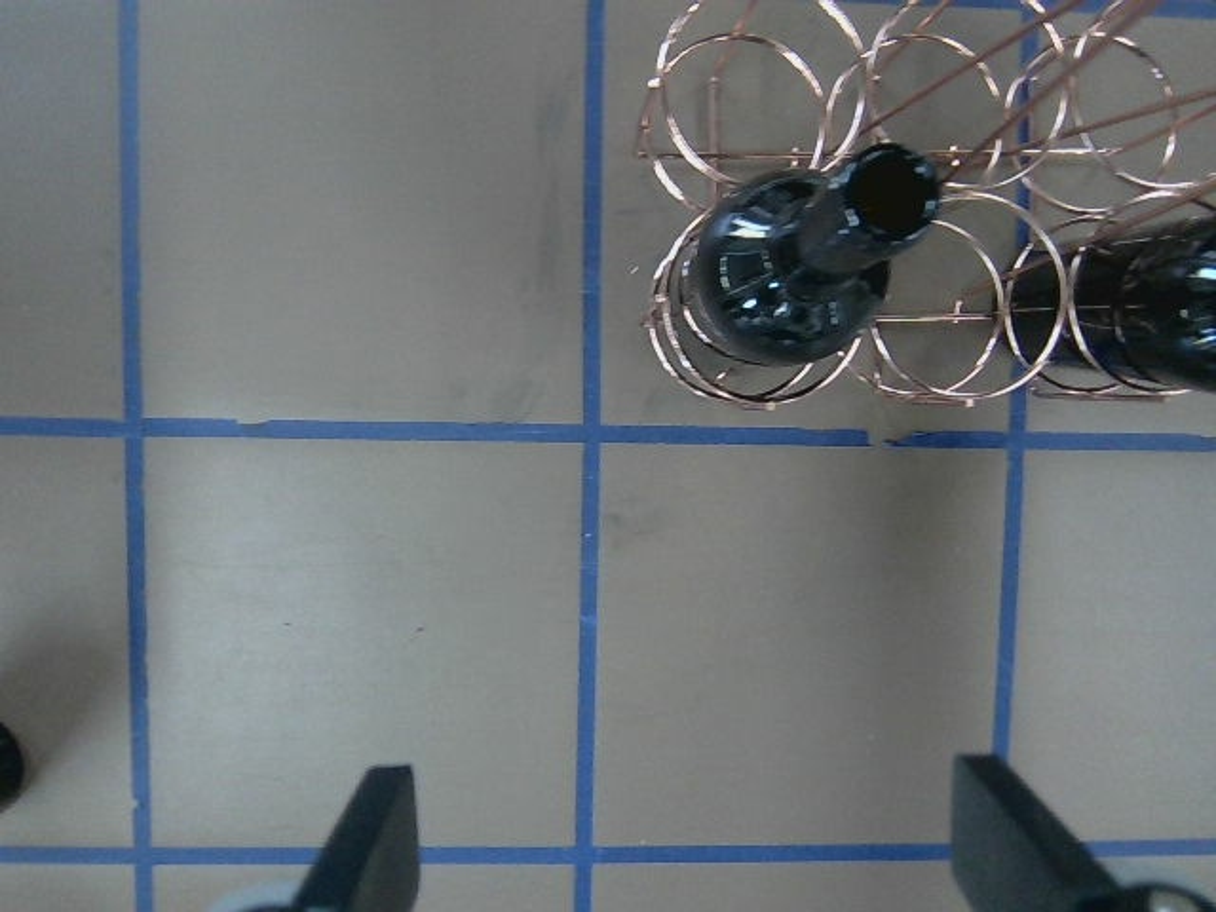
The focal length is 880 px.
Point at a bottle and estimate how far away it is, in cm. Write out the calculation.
Pixel: (787, 274)
Edge pixels: (728, 197), (884, 292)
Span in pixels = sqrt((884 - 728)**2 + (292 - 197)**2) = 183 px
True span ~ 6.5 cm
Depth = focal length * true span / span in pixels = 880 * 6.5 / 183 = 31.3 cm
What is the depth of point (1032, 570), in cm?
49.4
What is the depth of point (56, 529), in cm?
46.9
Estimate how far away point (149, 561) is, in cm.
47.2
